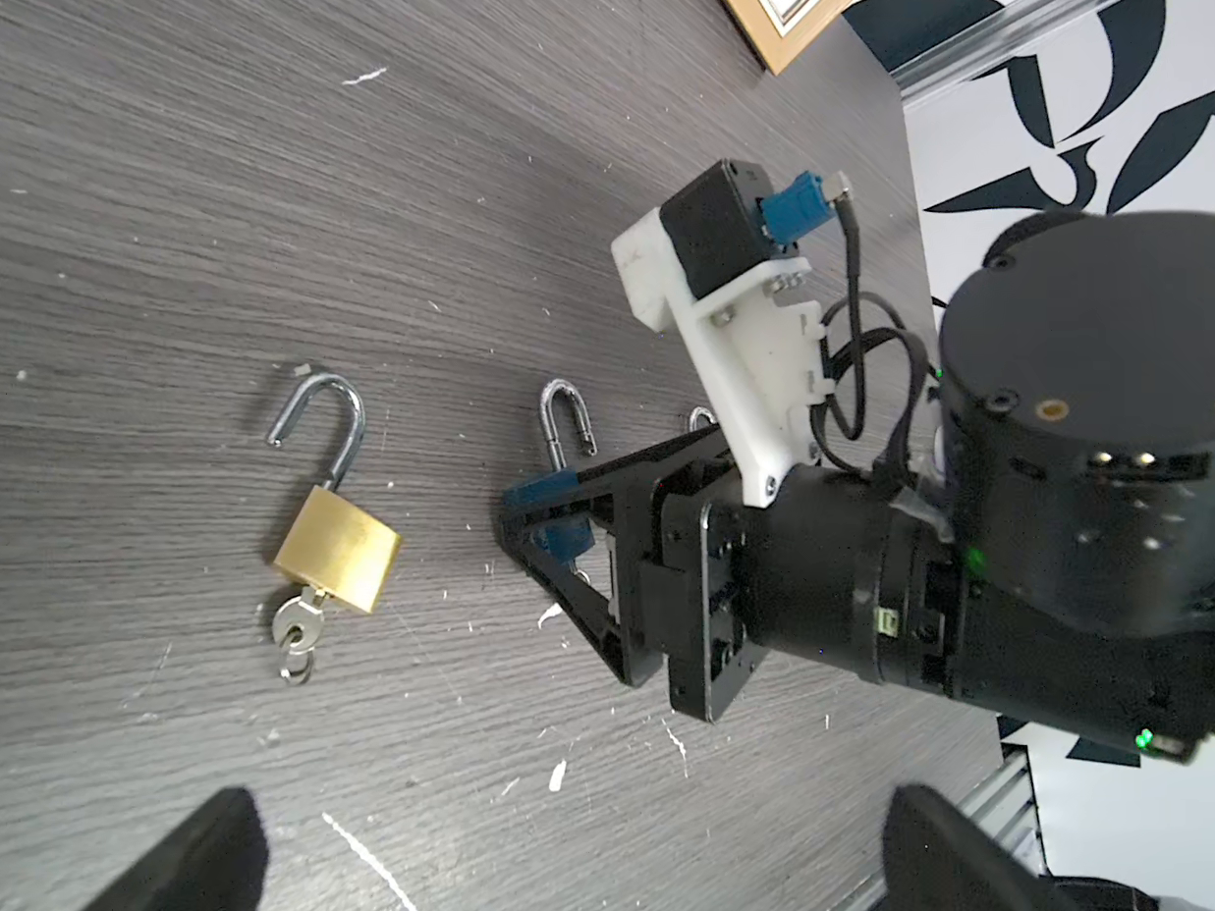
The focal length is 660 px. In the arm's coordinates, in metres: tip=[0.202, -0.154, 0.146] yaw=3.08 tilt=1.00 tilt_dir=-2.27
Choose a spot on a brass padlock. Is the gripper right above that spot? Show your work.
Brass padlock: at (338, 555)
Going straight down, the gripper lands at: (236, 746)
Gap right in the picture ≈ 0.021 m
Gap up in the picture ≈ 0.052 m
Picture right, in the arm's axes = (cos(yaw), sin(yaw)) = (cos(3.08), sin(3.08)) = (-0.998, 0.062)
Picture up, in the arm's axes = (-sin(yaw), cos(yaw)) = (-0.062, -0.998)
Move = gap right * picture right + gap up * picture up = 0.021 * (-0.998, 0.062) + 0.052 * (-0.062, -0.998) = (-0.024, -0.051) m
Goal = tip + move = (0.202, -0.154) + (-0.024, -0.051) = (0.178, -0.205) m
Length of the move = sqrt((-0.024)^2 + (-0.051)^2) = 0.056 m
Lined up (within 0.02 m)? 0.056 >= 0.02, so no
